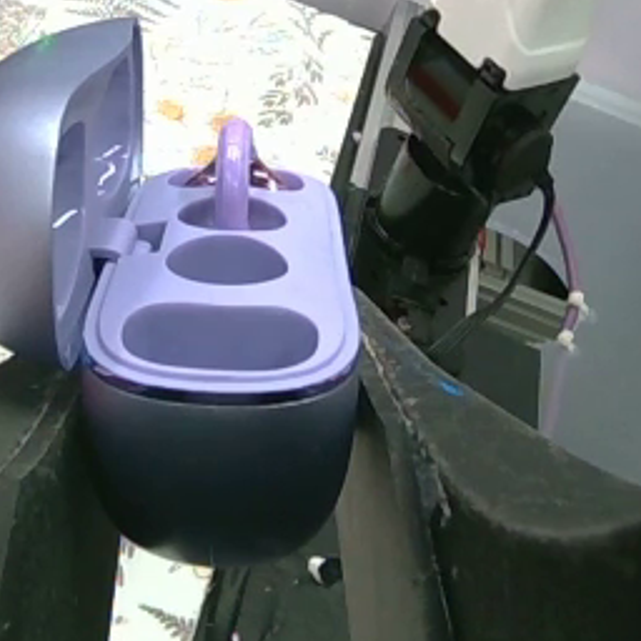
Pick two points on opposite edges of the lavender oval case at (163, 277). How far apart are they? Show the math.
True size: about 5.3 cm
Opposite edges: (5, 61), (332, 508)
Size in pixels = sqrt((332 - 5)^2 + (508 - 61)^2) = 554 px
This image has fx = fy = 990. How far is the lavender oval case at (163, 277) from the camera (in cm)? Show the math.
Distance = focal length * true size / size in pixels = 990 * 5.3 / 554 = 9.5 cm
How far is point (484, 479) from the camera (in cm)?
7.5
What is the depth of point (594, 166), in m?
0.72
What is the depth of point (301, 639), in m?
0.38
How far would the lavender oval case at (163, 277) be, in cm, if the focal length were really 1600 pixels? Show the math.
Distance = focal length * true size / size in pixels = 1600 * 5.3 / 554 = 15.3 cm
